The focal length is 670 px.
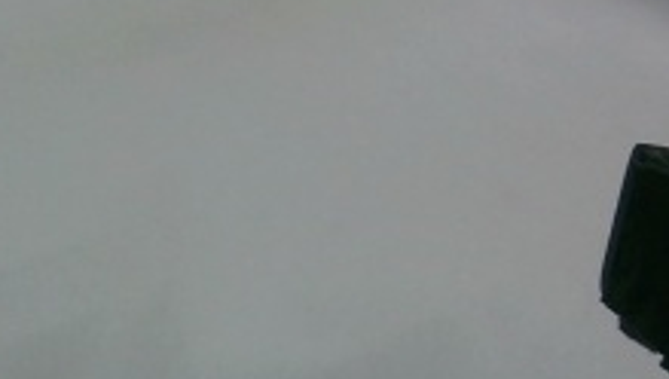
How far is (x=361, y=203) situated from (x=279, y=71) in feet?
0.272

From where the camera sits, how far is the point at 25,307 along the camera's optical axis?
0.602 ft

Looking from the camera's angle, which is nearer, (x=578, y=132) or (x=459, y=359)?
(x=459, y=359)

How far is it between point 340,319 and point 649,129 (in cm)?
17.9

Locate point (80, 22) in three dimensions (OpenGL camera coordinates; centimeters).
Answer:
(-12.0, 7.9, -29.6)

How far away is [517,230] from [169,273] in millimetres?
122

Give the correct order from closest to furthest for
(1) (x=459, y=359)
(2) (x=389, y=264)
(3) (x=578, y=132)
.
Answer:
(1) (x=459, y=359) < (2) (x=389, y=264) < (3) (x=578, y=132)

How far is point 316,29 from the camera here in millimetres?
325

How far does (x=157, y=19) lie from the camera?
30.9 cm

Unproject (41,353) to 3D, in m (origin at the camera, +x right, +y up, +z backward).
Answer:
(-0.080, -0.045, -0.175)

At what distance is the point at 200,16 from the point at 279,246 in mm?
149

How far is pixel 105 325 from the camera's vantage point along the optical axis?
7.29 inches

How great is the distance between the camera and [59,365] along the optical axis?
174 mm

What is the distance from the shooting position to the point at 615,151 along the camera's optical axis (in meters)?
0.292

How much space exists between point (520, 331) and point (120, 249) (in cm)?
12.5

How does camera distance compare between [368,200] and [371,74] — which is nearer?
[368,200]

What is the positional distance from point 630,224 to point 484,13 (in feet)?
0.961

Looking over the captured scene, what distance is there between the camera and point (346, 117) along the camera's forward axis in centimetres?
27.7

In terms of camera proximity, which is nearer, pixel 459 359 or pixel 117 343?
pixel 117 343

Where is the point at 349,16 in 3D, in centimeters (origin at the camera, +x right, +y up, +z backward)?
(0.7, 8.8, -33.9)

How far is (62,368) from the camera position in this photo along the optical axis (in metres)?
0.173

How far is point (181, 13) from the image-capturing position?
315 millimetres

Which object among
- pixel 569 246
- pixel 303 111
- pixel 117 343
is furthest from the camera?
pixel 303 111
